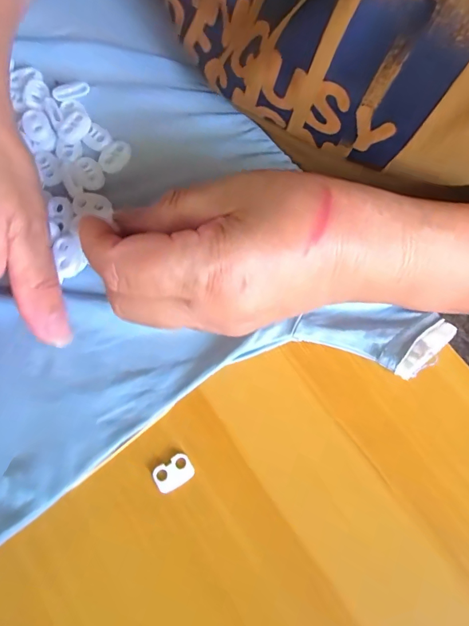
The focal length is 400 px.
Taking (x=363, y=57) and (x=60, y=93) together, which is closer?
(x=363, y=57)

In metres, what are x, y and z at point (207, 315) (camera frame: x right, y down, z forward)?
(-0.011, 0.001, 0.159)

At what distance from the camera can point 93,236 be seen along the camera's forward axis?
6.25 inches

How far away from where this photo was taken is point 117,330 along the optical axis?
210 mm

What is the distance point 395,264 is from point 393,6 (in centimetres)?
9.5

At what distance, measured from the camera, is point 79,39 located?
271 mm

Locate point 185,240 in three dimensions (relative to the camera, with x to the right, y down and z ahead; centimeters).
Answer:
(-1.8, -2.6, 14.5)

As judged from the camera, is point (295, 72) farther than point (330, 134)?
No

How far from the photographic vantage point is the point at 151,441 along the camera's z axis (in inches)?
7.64

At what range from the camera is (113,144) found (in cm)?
23.9

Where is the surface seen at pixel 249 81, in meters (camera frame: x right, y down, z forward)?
(0.008, -0.118, 0.206)

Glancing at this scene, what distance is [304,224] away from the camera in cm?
14.9

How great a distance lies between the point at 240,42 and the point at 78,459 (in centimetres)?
22.2

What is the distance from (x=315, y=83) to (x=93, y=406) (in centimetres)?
18.5

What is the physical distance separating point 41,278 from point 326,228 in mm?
133

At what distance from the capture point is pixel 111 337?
208 millimetres

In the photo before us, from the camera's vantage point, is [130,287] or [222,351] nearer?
[130,287]

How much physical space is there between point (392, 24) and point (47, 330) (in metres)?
0.195

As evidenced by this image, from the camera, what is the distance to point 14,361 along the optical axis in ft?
0.679

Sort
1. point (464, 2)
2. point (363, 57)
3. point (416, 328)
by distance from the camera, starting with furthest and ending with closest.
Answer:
1. point (416, 328)
2. point (363, 57)
3. point (464, 2)

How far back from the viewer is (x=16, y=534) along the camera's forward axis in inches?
7.07

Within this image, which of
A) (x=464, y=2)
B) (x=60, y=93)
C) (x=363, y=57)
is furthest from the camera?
(x=60, y=93)

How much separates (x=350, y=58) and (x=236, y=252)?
102 millimetres
